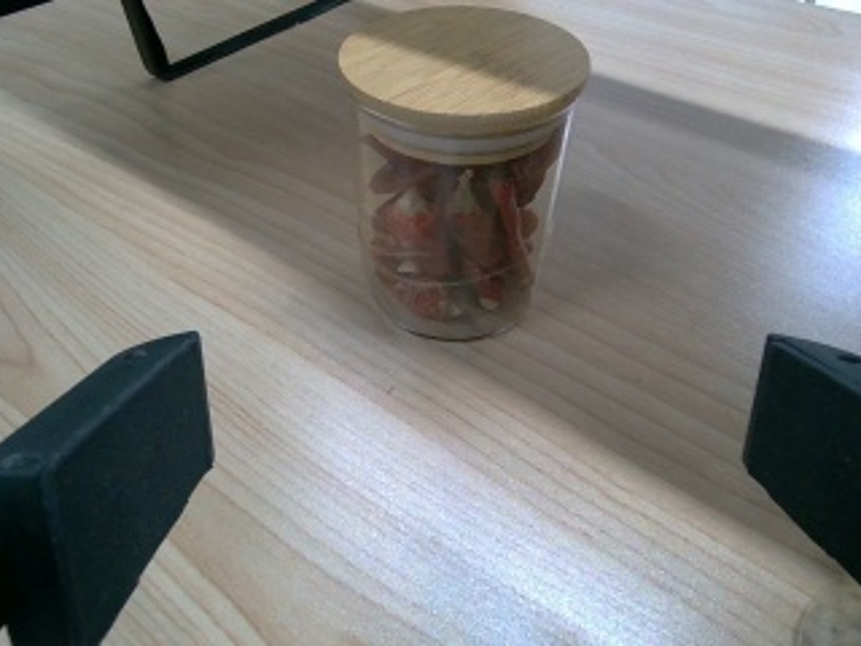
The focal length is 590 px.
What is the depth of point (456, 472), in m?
0.170
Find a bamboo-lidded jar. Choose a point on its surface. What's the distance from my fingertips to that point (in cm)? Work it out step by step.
Where the fingertips would meet: at (471, 358), depth ≈ 11.2 cm
Bamboo-lidded jar: at (466, 74), depth ≈ 15.4 cm
Ahead = object depth − fingertip depth = 15.4 − 11.2 = 4.2 cm
Right of the fingertips ≈ 0.2 cm
Down from the fingertips ≈ -7.2 cm
Straight-line distance = √(ahead² + right² + down²) = √(4.2² + 0.2² + (-7.2)²) = 8.3 cm
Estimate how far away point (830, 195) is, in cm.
26.5
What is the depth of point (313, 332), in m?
0.206
